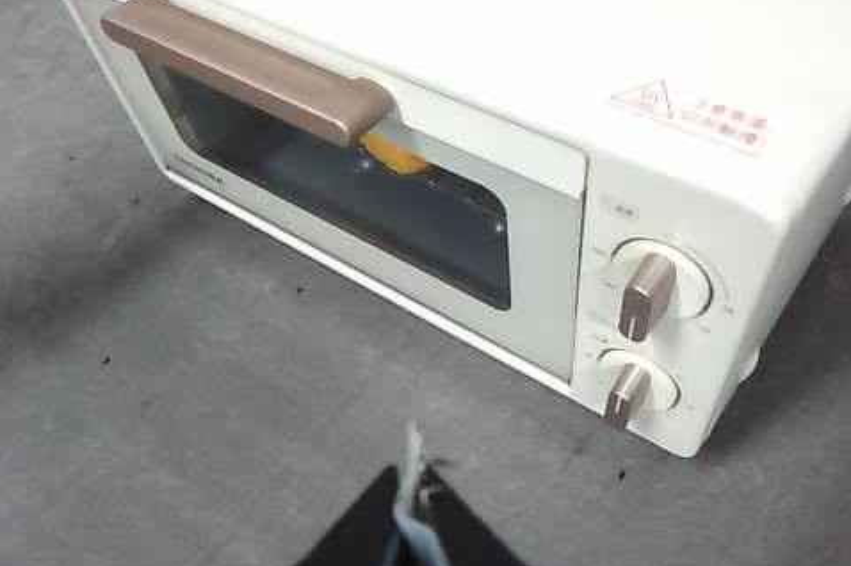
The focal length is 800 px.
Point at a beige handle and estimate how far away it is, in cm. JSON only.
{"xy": [246, 70], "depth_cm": 30.4}
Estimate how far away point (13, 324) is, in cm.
49.5
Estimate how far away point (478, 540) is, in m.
0.101
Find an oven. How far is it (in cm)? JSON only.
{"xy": [575, 66], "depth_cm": 26.7}
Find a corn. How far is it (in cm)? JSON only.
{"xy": [397, 152], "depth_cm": 32.9}
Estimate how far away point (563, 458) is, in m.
0.410
